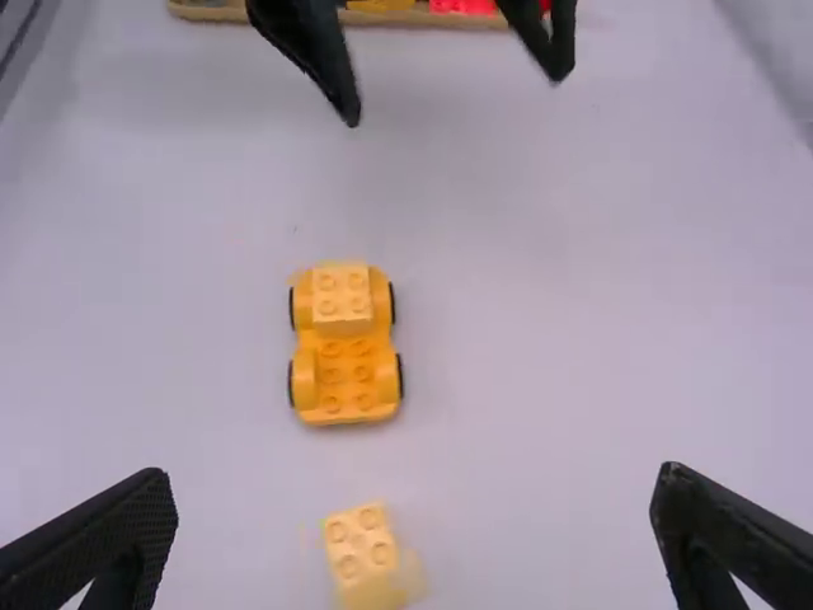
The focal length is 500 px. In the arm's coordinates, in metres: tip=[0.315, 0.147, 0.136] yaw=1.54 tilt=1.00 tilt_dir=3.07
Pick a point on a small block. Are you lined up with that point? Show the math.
Small block: pixel (362, 548)
Spot straight below the gripper: (390, 561)
Gap right in the picture ≈ -0.013 m
Gap up in the picture ≈ 0.006 m
Picture right, in the arm's axes = (cos(yaw), sin(yaw)) = (cos(1.54), sin(1.54)) = (0.031, 1.000)
Picture up, in the arm's axes = (-sin(yaw), cos(yaw)) = (-1.000, 0.031)
Move = gap right · picture right + gap up · picture up = -0.013 · (0.031, 1.000) + 0.006 · (-1.000, 0.031) = (-0.006, -0.013) m
Goal = tip + move = (0.315, 0.147) + (-0.006, -0.013) = (0.309, 0.134) m
Distance to move = √((-0.006)² + (-0.013)²) = 0.014 m
Lined up (within 0.02 m)? 0.014 < 0.02, so yes
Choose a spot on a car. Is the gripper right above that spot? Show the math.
Car: pixel (346, 383)
Spot straight below the gripper: (390, 561)
Gap right in the picture ≈ -0.026 m
Gap up in the picture ≈ 0.085 m
Picture right, in the arm's axes = (cos(yaw), sin(yaw)) = (cos(1.54), sin(1.54)) = (0.031, 1.000)
Picture up, in the arm's axes = (-sin(yaw), cos(yaw)) = (-1.000, 0.031)
Move = gap right · picture right + gap up · picture up = -0.026 · (0.031, 1.000) + 0.085 · (-1.000, 0.031) = (-0.086, -0.023) m
Goal = tip + move = (0.315, 0.147) + (-0.086, -0.023) = (0.229, 0.124) m
Distance to move = √((-0.086)² + (-0.023)²) = 0.089 m
Lined up (within 0.02 m)? 0.089 ≥ 0.02, so no
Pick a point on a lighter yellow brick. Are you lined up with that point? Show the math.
Lighter yellow brick: pixel (341, 299)
Spot straight below the gripper: (390, 561)
Gap right in the picture ≈ -0.030 m
Gap up in the picture ≈ 0.126 m
Picture right, in the arm's axes = (cos(yaw), sin(yaw)) = (cos(1.54), sin(1.54)) = (0.031, 1.000)
Picture up, in the arm's axes = (-sin(yaw), cos(yaw)) = (-1.000, 0.031)
Move = gap right · picture right + gap up · picture up = -0.030 · (0.031, 1.000) + 0.126 · (-1.000, 0.031) = (-0.127, -0.026) m
Goal = tip + move = (0.315, 0.147) + (-0.127, -0.026) = (0.188, 0.121) m
Distance to move = √((-0.127)² + (-0.026)²) = 0.130 m
Lined up (within 0.02 m)? 0.130 ≥ 0.02, so no
